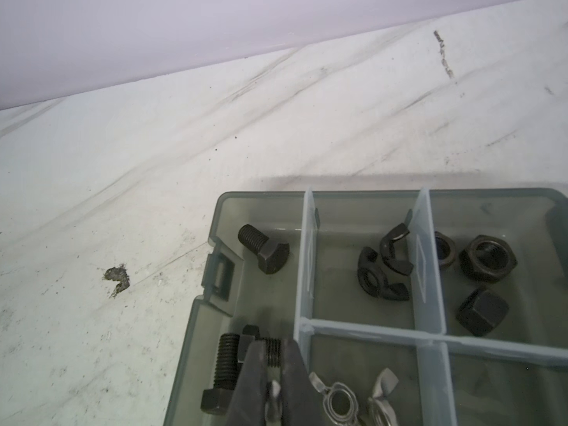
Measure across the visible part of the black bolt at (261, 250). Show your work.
True size ≈ 4.0 cm
Edges: (238, 239), (285, 262)
Size in the image = √((285 - 238)² + (262 - 239)²) = 52 px
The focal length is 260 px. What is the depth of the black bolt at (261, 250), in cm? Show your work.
Distance from the camera = focal length × true size / size in the image = 260 × 4.0 / 52 = 20.0 cm
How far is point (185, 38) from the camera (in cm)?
36.8
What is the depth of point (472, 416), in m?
0.138
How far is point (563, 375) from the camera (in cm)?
13.0
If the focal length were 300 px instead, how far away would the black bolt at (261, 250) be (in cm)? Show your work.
Distance from the camera = focal length × true size / size in the image = 300 × 4.0 / 52 = 23.1 cm
